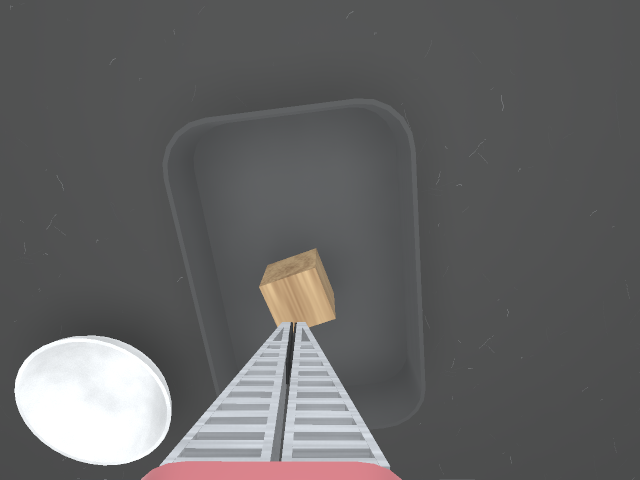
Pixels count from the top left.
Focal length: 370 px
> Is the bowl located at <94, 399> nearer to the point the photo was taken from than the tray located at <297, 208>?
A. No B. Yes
A
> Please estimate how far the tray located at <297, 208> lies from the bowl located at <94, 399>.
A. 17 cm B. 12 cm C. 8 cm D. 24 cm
D
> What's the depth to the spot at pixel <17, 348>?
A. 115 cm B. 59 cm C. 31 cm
C
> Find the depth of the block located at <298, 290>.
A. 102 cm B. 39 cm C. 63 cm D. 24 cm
D
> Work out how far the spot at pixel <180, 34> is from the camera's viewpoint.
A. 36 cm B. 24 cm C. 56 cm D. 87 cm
B
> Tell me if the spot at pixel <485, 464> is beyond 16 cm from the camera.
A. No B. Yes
B
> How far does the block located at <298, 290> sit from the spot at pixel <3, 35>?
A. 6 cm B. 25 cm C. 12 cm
B
